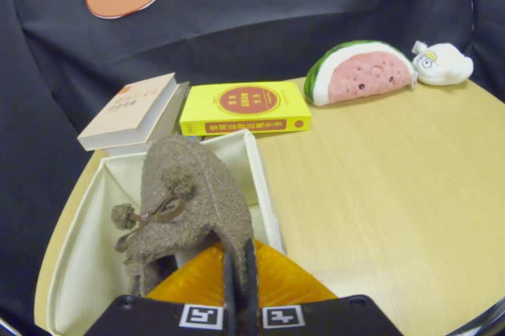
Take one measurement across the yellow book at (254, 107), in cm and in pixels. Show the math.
Actual size ≈ 26.2 cm
Endpoints: (182, 111), (306, 105)
Size in pixels = √((306 - 182)² + (111 - 105)²) = 124 px
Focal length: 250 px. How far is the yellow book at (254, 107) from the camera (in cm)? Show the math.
Distance = focal length · actual size / size in pixels = 250 · 26.2 / 124 = 52.8 cm
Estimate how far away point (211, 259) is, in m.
0.117
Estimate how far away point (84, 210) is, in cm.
20.5
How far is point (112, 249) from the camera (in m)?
0.213
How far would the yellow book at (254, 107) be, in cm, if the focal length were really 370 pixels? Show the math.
Distance = focal length · actual size / size in pixels = 370 · 26.2 / 124 = 78.2 cm
